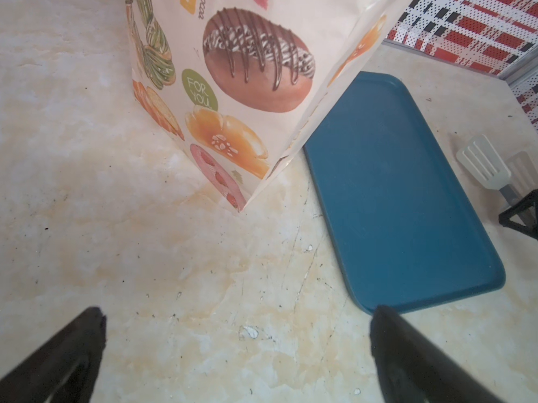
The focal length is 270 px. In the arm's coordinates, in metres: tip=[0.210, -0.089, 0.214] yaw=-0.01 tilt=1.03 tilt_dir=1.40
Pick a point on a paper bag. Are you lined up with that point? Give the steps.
Paper bag: at (262, 14)
Where the gripper would land if lowered straight down: (181, 339)
Error right in the image ~ 0.010 m
Error up in the image ~ 0.137 m
Image right, in the arm's axes = (cos(yaw), sin(yaw)) = (cos(-0.01), sin(-0.01)) = (1.000, -0.010)
Image up, in the arm's axes = (-sin(yaw), cos(yaw)) = (0.010, 1.000)
Move = error right * image right + error up * image up = 0.010 * (1.000, -0.010) + 0.137 * (0.010, 1.000) = (0.011, 0.137) m
New position = tip + move = (0.210, -0.089) + (0.011, 0.137) = (0.221, 0.048) m
Distance to move = sqrt(0.011**2 + 0.137**2) = 0.137 m
Lined up (within 0.02 m)? 0.137 >= 0.02, so no
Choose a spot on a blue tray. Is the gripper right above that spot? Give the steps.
Blue tray: at (416, 254)
Where the gripper would land if lowered straight down: (181, 339)
Error right in the image ~ 0.310 m
Error up in the image ~ 0.092 m
Image right, in the arm's axes = (cos(yaw), sin(yaw)) = (cos(-0.01), sin(-0.01)) = (1.000, -0.010)
Image up, in the arm's axes = (-sin(yaw), cos(yaw)) = (0.010, 1.000)
Move = error right * image right + error up * image up = 0.310 * (1.000, -0.010) + 0.092 * (0.010, 1.000) = (0.311, 0.089) m
New position = tip + move = (0.210, -0.089) + (0.311, 0.089) = (0.521, 0.000) m
Distance to move = sqrt(0.311**2 + 0.089**2) = 0.323 m
Lined up (within 0.02 m)? 0.323 >= 0.02, so no
